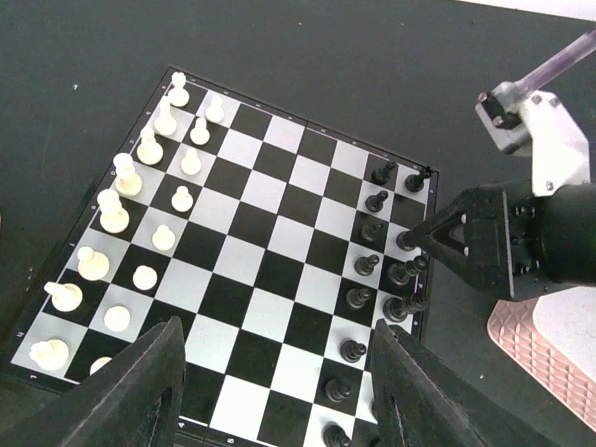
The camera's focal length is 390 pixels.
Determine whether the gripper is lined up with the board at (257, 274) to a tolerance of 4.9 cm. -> No.
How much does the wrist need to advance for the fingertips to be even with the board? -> That'd be 17.3 cm.
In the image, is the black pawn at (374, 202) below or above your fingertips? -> In the image, the black pawn at (374, 202) is above the fingertips.
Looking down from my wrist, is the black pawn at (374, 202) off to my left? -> No.
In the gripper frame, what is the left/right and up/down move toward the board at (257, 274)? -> The in-plane displacement from the gripper axis to the board at (257, 274) amounts to 1.8 cm to the left and 10.0 cm down.
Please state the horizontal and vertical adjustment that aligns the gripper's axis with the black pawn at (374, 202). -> Shift 7.9 cm to the right and 6.8 cm down.
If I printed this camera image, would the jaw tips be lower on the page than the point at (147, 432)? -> No.
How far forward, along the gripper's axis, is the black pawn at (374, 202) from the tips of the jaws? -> Around 23.5 cm to go.
